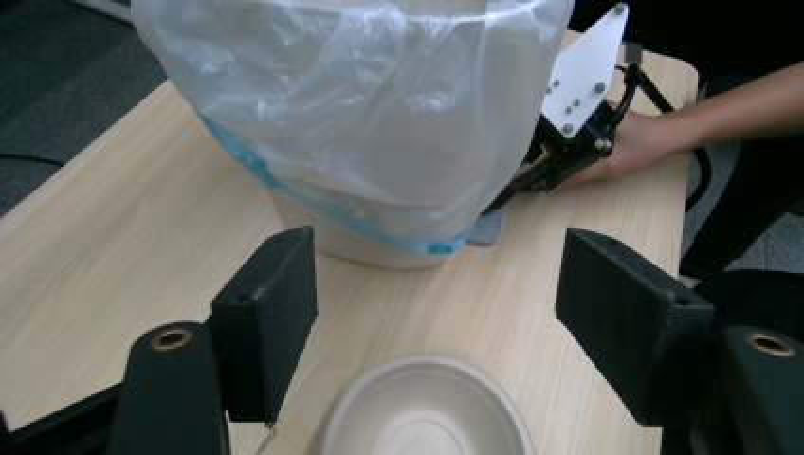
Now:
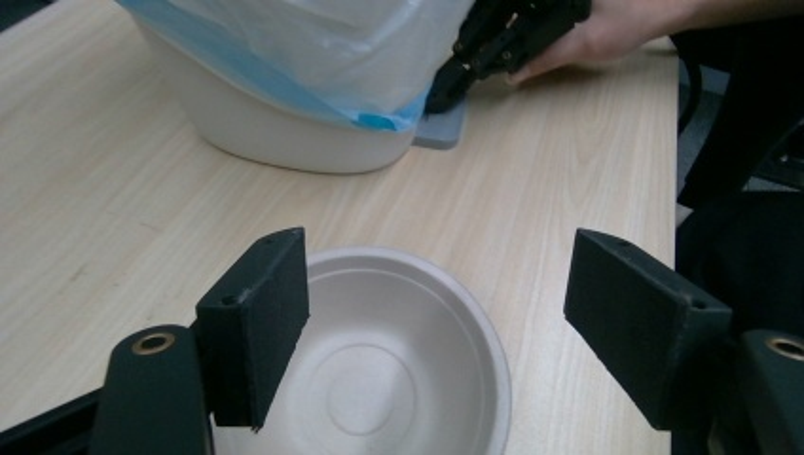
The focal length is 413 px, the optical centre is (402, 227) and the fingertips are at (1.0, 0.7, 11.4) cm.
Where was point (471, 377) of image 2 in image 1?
out of view
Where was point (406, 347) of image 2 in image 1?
[453, 422]
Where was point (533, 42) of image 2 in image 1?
[564, 174]
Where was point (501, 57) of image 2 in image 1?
[538, 184]
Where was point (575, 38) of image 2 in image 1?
[599, 165]
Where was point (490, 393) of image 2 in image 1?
out of view
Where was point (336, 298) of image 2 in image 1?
[403, 389]
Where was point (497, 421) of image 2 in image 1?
out of view
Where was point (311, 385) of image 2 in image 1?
[385, 450]
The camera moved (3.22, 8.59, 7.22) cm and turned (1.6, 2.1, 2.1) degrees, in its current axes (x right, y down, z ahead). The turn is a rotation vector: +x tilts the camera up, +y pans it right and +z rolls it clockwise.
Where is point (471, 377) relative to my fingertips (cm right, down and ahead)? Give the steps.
Same point in image 1: out of view, so can't triangulate
Depth by eye ≈ 19.3 cm
Right of the camera = (x − centre x) × depth / focal length = (471 − 402) × 19.3 / 413 = 3.2 cm
Down from the camera = (y − centre y) × depth / focal length = (377 − 227) × 19.3 / 413 = 7.0 cm
From the fingertips = (right, down, depth) − fingertips = (3.2, 7.0, 19.3) − (1.0, 0.7, 11.4) = (2.2, 6.3, 7.9) cm
Between the fingers? no
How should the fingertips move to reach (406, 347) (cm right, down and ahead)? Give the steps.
Same point in image 1: (453, 422)
Lens distortion: small
Without the rotation = (453, 422) rotated by (-1.6, -2.1, -2.1) degrees = (446, 434)
Disparity in y = 434 − 347 = 87 px
Pixels from centre = 434 − 227 = 207 px
Depth = (focal length × move down − pixels from centre × move ahead) / disparity = (413 × 8.59 − 207 × 7.22) / 87 = (3547.67 − 1494.54) / 87 = 2053.13 / 87 = 23.6 cm
Right of the camera = (x − centre x) × depth / focal length = (406 − 402) × 23.6 / 413 = 0.2 cm
Down from the camera = (y − centre y) × depth / focal length = (347 − 227) × 23.6 / 413 = 6.9 cm
From the fingertips = (right, down, depth) − fingertips = (0.2, 6.9, 23.6) − (1.0, 0.7, 11.4) = (-0.8, 6.2, 12.2) cm
Between the fingers? no
